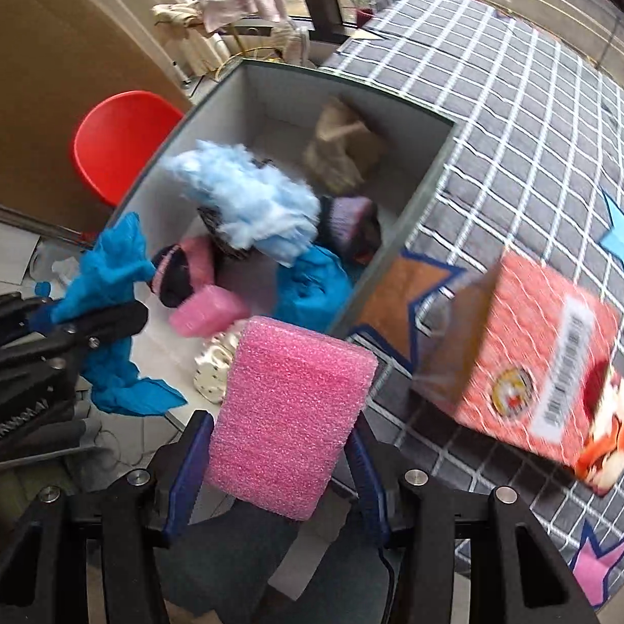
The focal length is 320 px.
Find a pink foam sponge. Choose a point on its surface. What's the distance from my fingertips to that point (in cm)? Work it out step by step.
Where the fingertips would meet: at (280, 422), depth ≈ 12.9 cm
Pink foam sponge: at (296, 384), depth ≈ 10.2 cm
Ahead = object depth - fingertip depth = 10.2 - 12.9 = -2.7 cm
Right of the fingertips ≈ 0.5 cm
Down from the fingertips ≈ -2.1 cm
Straight-line distance = √(ahead² + right² + down²) = √((-2.7)² + 0.5² + (-2.1)²) = 3.5 cm
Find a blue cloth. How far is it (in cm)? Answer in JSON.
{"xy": [126, 397], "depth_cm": 15.6}
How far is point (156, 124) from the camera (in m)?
0.56
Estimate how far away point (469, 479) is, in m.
0.22
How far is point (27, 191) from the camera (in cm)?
55.3
